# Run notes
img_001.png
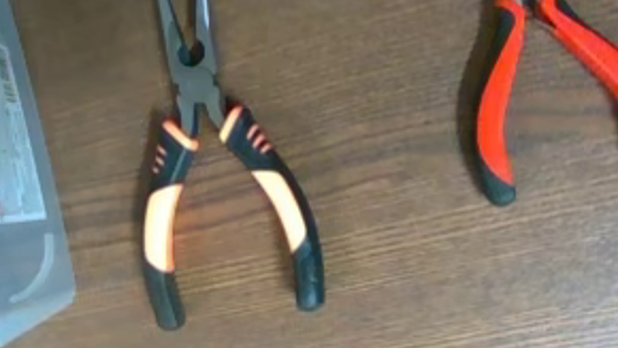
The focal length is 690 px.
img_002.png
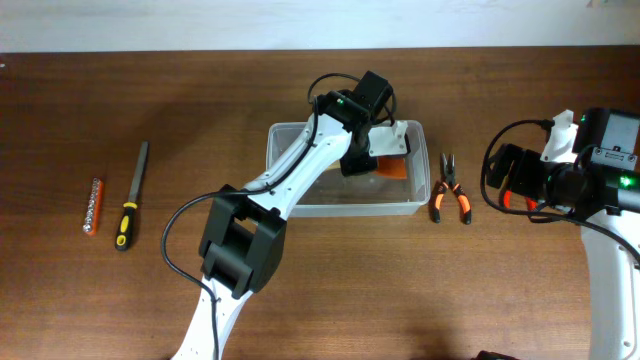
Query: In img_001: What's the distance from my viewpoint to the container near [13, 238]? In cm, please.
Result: 25.6 cm
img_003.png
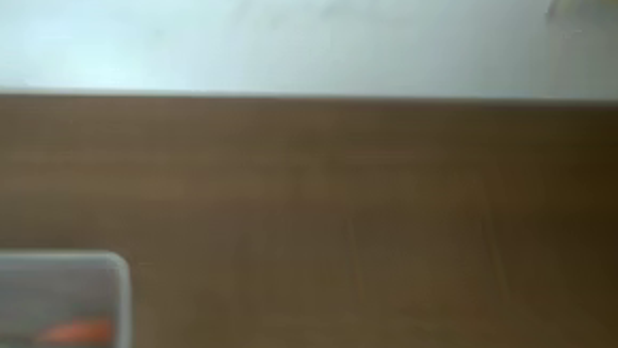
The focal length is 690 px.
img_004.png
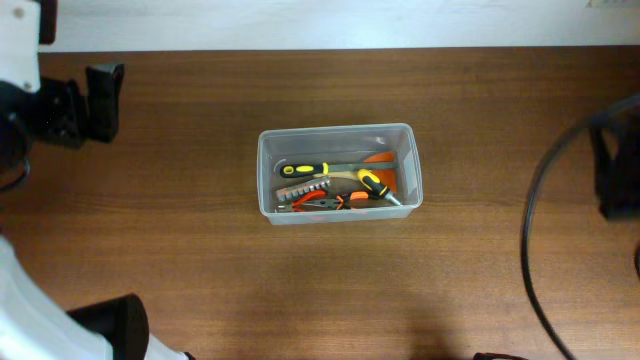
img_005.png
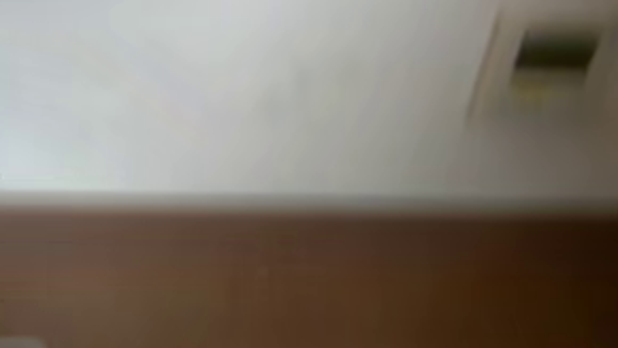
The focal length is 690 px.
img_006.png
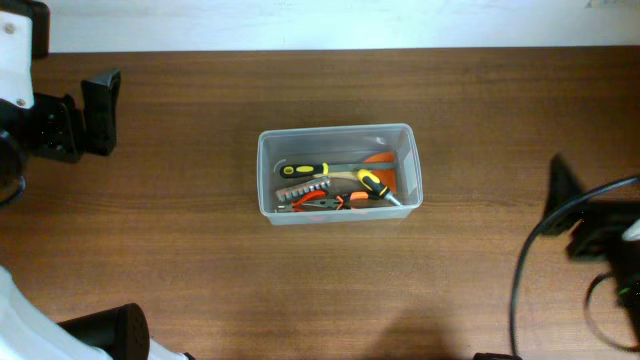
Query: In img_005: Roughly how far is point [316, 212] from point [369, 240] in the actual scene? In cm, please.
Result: 6.9 cm
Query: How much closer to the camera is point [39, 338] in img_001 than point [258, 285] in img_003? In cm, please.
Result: 36.7 cm
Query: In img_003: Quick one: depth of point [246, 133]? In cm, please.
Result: 79.6 cm
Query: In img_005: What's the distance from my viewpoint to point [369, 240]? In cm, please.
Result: 79.8 cm
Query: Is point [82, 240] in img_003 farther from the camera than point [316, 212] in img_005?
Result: no
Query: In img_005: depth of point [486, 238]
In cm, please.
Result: 82.6 cm
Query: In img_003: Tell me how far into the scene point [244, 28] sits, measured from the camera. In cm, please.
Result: 73.2 cm
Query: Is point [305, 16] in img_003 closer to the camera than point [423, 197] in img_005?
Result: yes
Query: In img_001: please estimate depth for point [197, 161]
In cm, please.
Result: 31.2 cm
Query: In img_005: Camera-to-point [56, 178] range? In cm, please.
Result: 75.5 cm
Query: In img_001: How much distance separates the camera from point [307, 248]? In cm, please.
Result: 29.2 cm
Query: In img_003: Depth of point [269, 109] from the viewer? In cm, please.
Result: 81.9 cm
